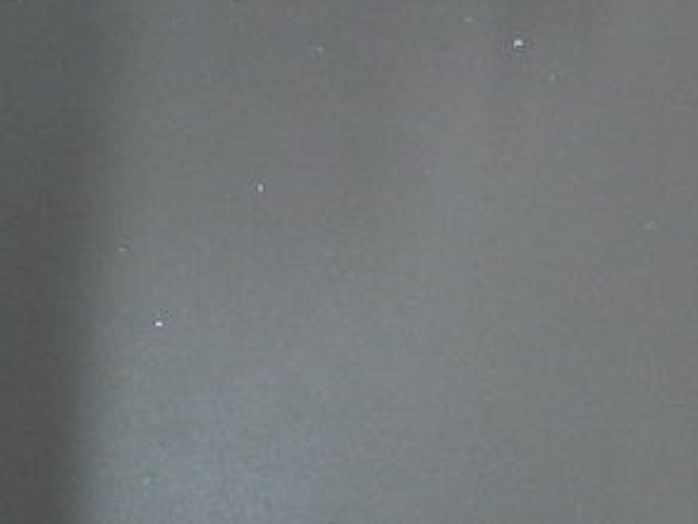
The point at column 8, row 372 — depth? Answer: The depth is 0.389 metres.
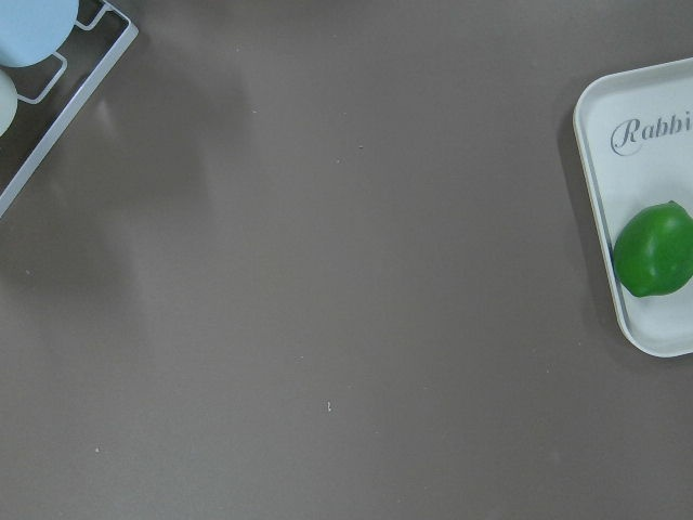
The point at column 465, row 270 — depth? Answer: The depth is 0.396 metres.
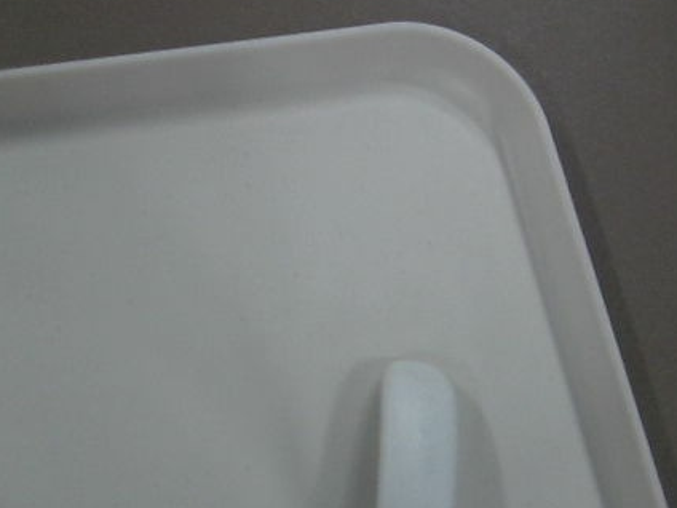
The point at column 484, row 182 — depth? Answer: The depth is 0.192 metres.
